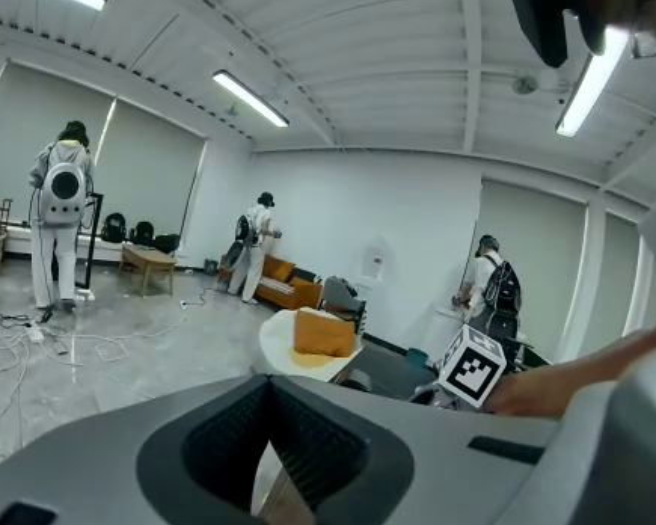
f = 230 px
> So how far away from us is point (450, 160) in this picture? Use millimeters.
2964
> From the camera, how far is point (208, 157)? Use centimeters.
358.7
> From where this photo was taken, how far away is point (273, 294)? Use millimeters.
3176
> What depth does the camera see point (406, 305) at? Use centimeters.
310.5
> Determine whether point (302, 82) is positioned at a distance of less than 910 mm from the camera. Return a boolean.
false
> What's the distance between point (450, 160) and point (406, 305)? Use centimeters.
207.4
